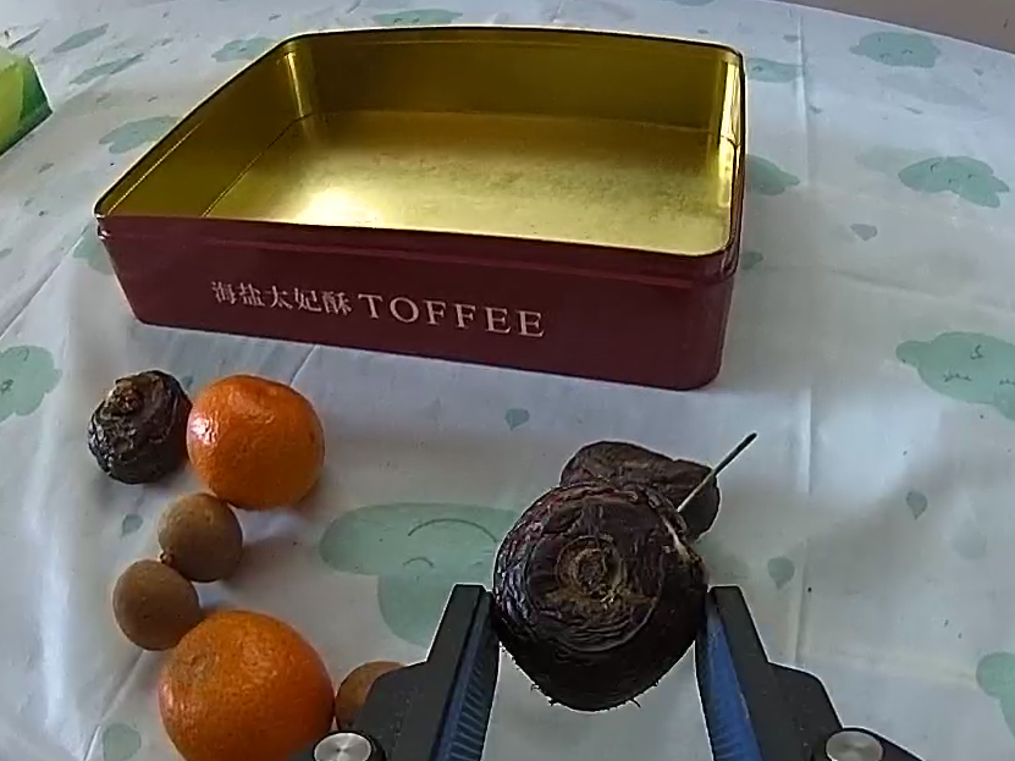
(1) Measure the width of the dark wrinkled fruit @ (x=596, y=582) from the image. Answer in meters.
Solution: roughly 0.032 meters
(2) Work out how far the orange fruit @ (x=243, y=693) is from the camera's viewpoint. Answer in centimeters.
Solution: Depth: 13.8 centimeters.
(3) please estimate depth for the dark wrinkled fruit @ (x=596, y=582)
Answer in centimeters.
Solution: Close to 11.2 centimeters.
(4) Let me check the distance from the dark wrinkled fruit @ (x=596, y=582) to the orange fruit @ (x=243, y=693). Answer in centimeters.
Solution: Approximately 8.5 centimeters.
